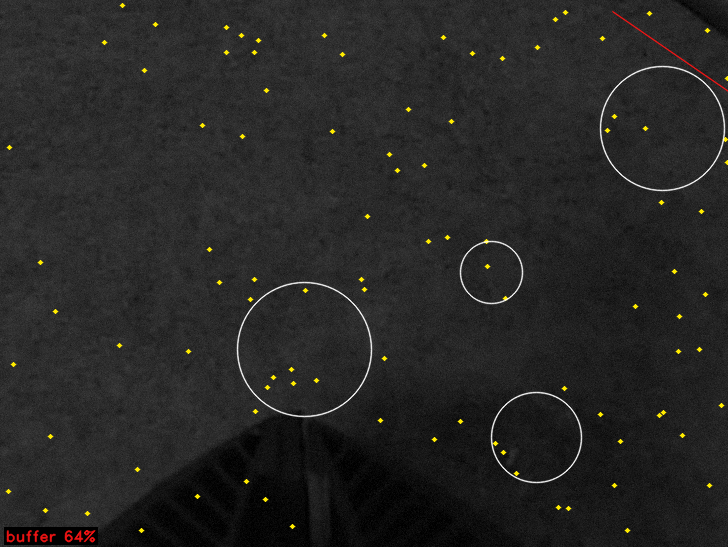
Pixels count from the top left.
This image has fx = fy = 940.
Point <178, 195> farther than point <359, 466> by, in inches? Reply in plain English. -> My estimate is 3 inches.
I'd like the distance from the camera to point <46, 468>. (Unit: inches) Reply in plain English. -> About 7 inches.
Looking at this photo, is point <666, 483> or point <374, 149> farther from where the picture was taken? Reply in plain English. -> The more distant is point <374, 149>.
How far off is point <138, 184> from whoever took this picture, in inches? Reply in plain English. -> Around 8 inches.
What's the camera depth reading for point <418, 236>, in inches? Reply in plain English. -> 7 inches from the camera.
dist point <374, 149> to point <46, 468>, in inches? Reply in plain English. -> It's about 3 inches.
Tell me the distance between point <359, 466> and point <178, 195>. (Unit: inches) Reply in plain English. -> Close to 3 inches.
